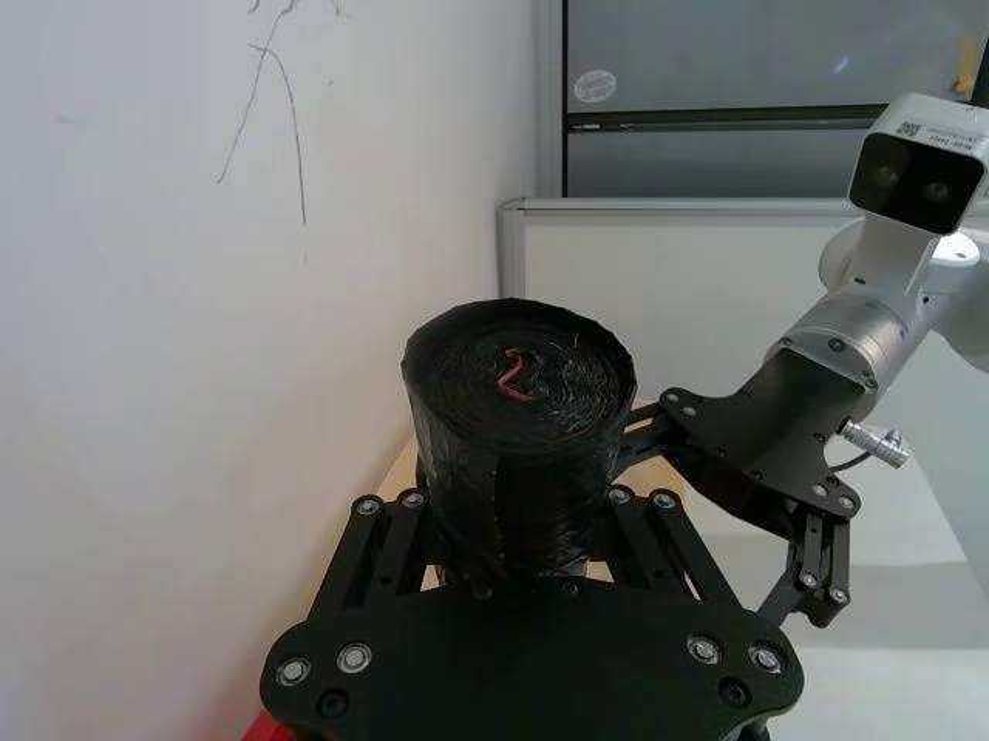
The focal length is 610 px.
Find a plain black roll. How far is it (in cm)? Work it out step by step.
Location: (519, 386)
Edge pixels: (421, 450), (625, 424)
Size in the image = sqrt((625 - 421)^2 + (450 - 424)^2) = 206 px
True size: about 4.4 cm
Depth = focal length * true size / size in the image = 610 * 4.4 / 206 = 13.0 cm
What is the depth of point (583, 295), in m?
0.878
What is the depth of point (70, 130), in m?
0.254
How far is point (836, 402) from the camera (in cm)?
27.8
